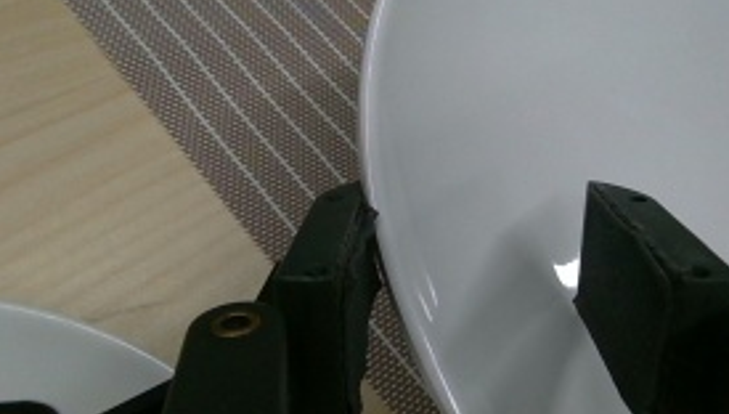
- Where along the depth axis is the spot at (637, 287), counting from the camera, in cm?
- 7.3 cm
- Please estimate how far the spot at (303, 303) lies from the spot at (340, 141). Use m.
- 0.147 m
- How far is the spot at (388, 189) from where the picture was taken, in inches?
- 3.6 in
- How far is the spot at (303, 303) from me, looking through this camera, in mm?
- 73 mm
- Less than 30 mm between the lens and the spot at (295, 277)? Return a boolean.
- False
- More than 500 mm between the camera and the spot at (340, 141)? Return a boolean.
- False
